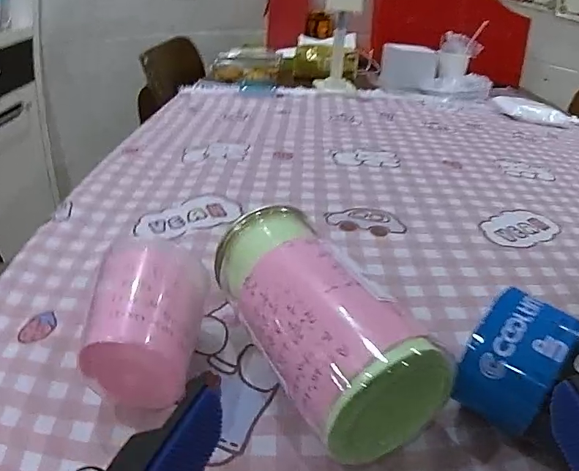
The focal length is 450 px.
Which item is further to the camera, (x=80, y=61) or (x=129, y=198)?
(x=80, y=61)

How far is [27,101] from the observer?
123.1 centimetres

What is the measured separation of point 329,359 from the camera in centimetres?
16.8

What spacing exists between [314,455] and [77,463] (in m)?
0.117

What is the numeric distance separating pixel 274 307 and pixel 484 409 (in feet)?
0.349

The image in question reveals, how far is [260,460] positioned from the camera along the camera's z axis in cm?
18.9

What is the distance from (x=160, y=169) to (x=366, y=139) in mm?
265

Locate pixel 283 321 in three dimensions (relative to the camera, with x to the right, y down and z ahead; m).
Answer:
(-0.003, 0.037, 0.194)

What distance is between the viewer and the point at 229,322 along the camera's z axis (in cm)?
27.1

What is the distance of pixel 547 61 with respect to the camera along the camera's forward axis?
1197 mm

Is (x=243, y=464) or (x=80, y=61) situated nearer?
(x=243, y=464)

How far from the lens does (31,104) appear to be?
4.124ft

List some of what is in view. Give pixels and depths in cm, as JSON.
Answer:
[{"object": "pink cup", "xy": [138, 322], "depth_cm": 19.4}, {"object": "pink jar", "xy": [337, 336], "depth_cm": 17.2}]

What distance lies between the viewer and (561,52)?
1174 mm

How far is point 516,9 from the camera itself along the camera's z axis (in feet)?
3.700

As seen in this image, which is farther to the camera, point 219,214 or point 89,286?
point 219,214

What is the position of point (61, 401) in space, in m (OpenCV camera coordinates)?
(-0.128, 0.085, 0.212)

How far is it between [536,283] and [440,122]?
0.430 metres
